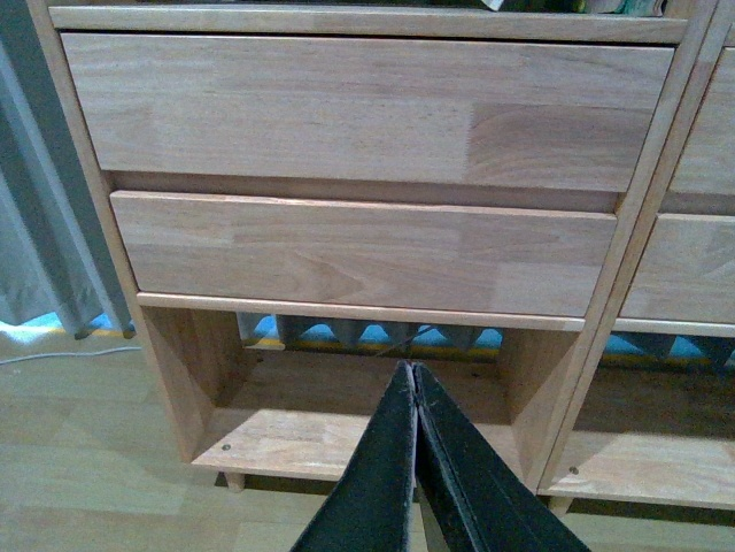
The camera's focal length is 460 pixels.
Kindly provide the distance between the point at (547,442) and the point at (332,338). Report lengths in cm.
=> Approx. 56.1 centimeters.
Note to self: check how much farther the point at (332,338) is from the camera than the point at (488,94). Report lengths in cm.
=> Approx. 69.5 centimeters.
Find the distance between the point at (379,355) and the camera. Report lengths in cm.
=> Approx. 103.7 centimeters.
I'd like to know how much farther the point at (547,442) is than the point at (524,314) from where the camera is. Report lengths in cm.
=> Approx. 13.2 centimeters.
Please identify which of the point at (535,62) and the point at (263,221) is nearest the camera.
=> The point at (535,62).
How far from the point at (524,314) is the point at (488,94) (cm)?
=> Approx. 25.7 centimeters.
